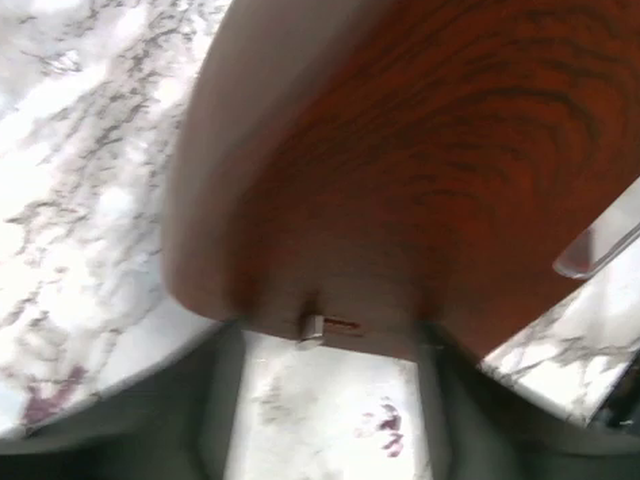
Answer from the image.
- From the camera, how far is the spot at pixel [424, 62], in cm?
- It's 7.4 cm away.
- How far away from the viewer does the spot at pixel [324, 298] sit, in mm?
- That's 133 mm.
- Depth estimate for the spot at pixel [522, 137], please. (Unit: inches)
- Depth: 3.3 in.
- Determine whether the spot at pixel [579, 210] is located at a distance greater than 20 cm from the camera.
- No
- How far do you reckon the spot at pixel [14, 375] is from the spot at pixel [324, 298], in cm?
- That's roughly 11.8 cm.
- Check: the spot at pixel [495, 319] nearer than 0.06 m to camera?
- No
